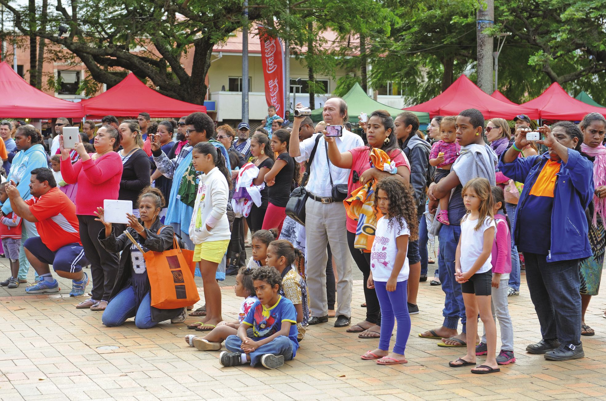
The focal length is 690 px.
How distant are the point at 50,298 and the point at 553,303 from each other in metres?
5.52

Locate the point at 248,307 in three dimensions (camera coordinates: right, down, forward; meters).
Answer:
(-0.44, 0.87, 5.58)

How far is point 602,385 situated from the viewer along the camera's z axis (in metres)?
4.90

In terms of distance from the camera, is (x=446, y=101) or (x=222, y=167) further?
(x=446, y=101)

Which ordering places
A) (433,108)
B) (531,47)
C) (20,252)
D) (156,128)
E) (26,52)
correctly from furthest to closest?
1. (26,52)
2. (531,47)
3. (433,108)
4. (156,128)
5. (20,252)

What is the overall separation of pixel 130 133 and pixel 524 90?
26.0m

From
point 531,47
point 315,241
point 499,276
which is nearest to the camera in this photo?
point 499,276

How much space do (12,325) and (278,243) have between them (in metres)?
2.77

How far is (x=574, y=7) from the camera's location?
2350cm

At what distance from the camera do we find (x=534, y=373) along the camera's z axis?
5168mm

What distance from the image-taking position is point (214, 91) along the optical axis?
4366 centimetres

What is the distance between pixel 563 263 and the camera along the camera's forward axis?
545 centimetres

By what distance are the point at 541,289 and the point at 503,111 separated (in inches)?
528

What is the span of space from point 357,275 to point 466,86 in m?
10.9

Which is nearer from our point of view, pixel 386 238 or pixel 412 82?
pixel 386 238

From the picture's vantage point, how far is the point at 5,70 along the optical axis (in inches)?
651

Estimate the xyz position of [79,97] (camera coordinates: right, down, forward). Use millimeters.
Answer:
(-12817, -5941, 39469)

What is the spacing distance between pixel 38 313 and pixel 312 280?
2.92m

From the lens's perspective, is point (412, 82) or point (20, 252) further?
point (412, 82)

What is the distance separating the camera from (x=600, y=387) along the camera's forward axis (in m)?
4.84

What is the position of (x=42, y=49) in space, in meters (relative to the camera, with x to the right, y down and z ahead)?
(-9.00, -5.20, 23.72)

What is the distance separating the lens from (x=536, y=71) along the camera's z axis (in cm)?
2914

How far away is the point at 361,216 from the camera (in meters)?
5.81
